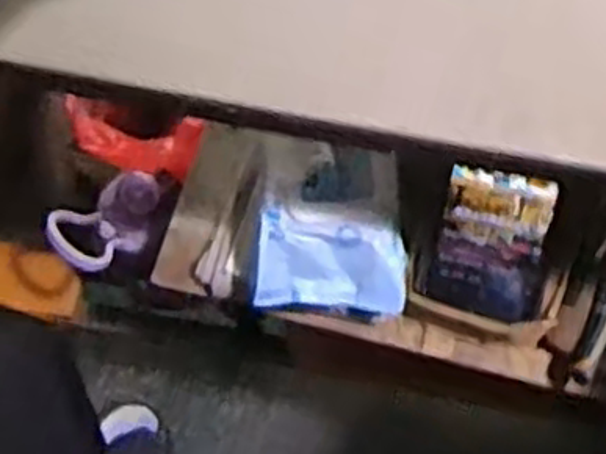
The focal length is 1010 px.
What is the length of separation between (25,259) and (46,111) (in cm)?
12.6

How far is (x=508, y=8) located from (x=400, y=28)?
52mm

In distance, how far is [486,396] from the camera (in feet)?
3.337

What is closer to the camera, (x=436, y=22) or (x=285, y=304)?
(x=436, y=22)

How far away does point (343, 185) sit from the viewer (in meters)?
0.591

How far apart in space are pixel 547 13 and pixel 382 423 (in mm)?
669

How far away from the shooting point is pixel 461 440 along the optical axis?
102.4cm

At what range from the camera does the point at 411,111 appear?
46.6 cm

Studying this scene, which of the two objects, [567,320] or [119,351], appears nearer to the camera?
[567,320]

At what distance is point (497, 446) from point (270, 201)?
0.526 meters

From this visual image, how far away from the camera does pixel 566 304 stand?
24.45 inches

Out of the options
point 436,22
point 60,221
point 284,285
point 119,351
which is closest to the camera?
point 436,22

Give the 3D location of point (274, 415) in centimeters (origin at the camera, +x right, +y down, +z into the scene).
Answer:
(-2.8, 20.1, 110.0)

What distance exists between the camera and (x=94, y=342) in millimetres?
1131

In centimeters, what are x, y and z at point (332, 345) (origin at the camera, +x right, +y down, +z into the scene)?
(3.3, 12.4, 108.1)

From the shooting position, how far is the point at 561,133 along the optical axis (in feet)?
1.471

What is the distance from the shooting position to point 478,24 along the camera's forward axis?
1.544 ft

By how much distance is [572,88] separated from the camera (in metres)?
0.452

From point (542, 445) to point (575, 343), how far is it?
401mm

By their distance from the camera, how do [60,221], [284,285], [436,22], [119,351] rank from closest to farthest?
[436,22], [284,285], [60,221], [119,351]

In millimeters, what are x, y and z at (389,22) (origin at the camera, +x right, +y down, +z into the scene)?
(41, -98, 477)

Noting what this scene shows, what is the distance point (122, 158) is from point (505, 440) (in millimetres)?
476
